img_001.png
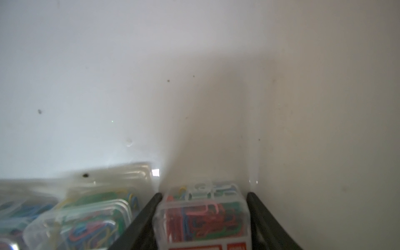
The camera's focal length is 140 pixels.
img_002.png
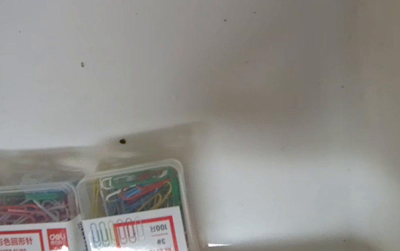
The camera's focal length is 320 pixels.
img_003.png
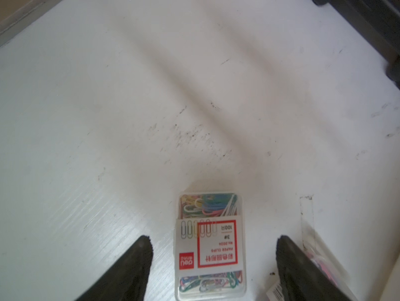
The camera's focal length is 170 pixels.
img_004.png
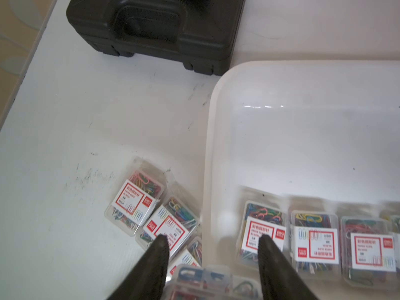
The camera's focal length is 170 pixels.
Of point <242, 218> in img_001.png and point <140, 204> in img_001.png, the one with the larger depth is point <140, 204> in img_001.png.
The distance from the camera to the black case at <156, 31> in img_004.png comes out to 25.7 cm.
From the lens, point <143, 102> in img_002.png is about 16.6 cm away.
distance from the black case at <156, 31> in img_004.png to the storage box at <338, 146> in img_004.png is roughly 30.6 cm
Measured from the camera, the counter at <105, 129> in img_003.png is 15.3 cm away.
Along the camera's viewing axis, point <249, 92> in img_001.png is 8.3 cm out.
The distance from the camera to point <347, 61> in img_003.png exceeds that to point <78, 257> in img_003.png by 2.4 cm.
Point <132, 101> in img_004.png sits 27.7 cm from the camera.
